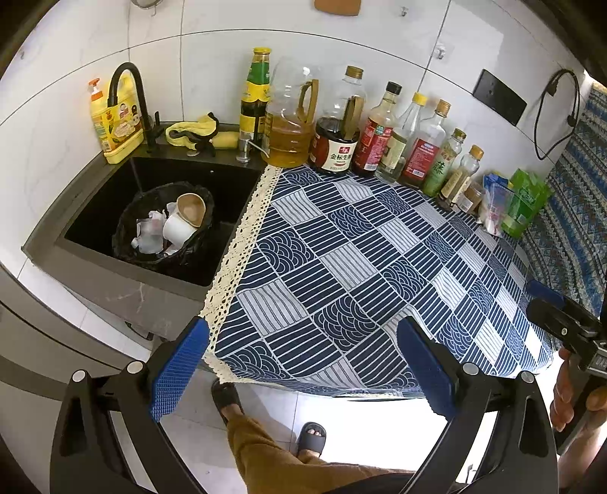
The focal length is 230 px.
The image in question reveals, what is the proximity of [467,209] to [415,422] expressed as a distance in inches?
45.15

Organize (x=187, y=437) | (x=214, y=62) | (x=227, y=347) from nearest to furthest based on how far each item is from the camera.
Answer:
(x=227, y=347) → (x=214, y=62) → (x=187, y=437)

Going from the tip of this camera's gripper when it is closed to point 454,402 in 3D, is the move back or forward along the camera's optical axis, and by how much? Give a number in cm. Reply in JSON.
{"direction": "back", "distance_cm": 7.6}

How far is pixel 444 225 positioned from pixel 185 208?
60.3 centimetres

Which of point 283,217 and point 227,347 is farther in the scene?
point 283,217

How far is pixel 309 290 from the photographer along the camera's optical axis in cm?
34.1

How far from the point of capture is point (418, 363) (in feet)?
0.28

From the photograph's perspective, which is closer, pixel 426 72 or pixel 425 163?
pixel 426 72

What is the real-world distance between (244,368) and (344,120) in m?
0.47

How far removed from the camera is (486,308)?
375mm

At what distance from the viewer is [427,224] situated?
488 millimetres

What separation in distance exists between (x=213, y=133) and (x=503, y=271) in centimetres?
83.6

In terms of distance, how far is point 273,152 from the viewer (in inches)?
18.92

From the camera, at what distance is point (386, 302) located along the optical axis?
0.35m

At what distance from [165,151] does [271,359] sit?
1.854ft

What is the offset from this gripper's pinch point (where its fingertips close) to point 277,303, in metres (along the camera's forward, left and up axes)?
(0.190, 0.037, -0.034)

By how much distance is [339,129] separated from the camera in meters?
0.44

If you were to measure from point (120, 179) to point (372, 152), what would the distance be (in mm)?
646

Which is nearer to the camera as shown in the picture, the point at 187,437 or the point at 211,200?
the point at 211,200

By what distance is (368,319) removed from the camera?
1.076ft

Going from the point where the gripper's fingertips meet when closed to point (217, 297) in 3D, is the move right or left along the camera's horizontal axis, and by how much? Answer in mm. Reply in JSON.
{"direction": "left", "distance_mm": 120}

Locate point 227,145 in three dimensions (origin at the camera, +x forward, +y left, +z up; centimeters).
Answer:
(52.1, 19.2, 27.0)

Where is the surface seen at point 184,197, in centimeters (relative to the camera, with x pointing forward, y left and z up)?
(44.5, 25.5, 12.0)

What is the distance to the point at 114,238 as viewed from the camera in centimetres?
38.7

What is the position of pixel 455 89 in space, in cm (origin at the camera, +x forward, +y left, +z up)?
(36.4, -35.7, 38.9)

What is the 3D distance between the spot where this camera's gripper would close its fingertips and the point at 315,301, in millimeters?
203

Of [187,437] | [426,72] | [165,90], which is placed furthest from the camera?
[187,437]
